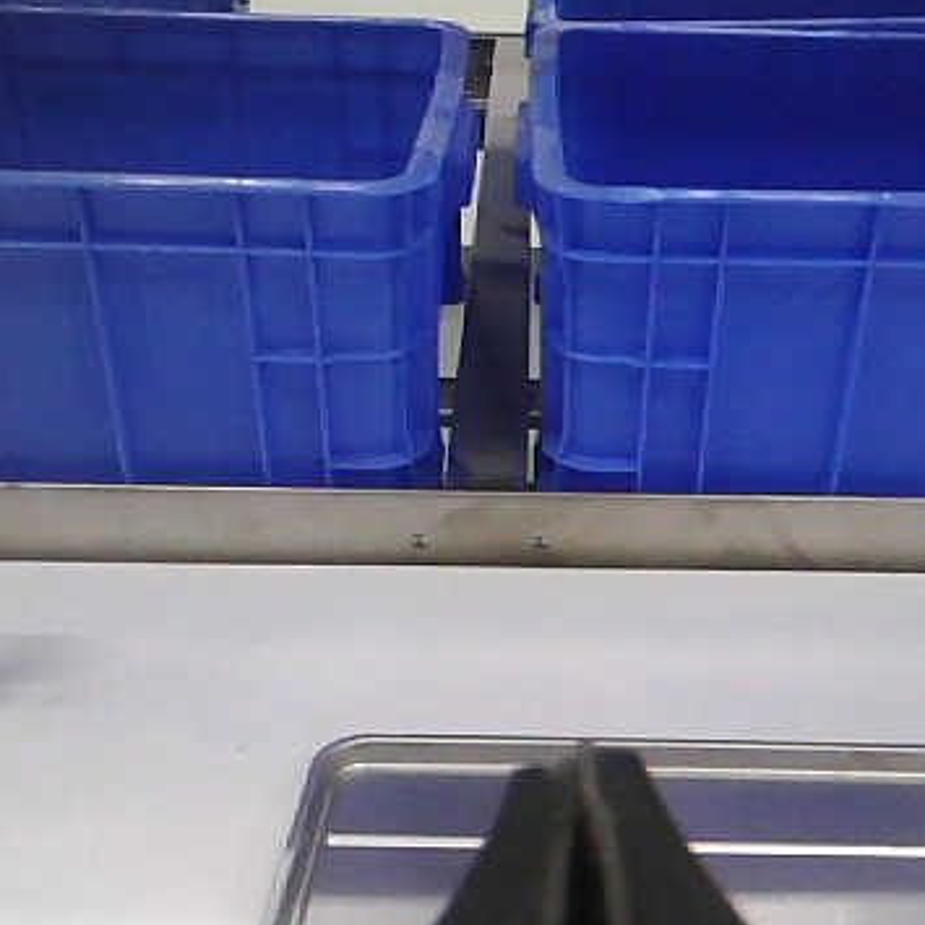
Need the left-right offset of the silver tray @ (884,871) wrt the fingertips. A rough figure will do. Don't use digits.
one hundred one millimetres right
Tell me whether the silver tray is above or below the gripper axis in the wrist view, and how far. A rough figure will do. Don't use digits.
one hundred seventy-eight millimetres down
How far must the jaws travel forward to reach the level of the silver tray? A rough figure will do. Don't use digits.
two hundred thirty-seven millimetres
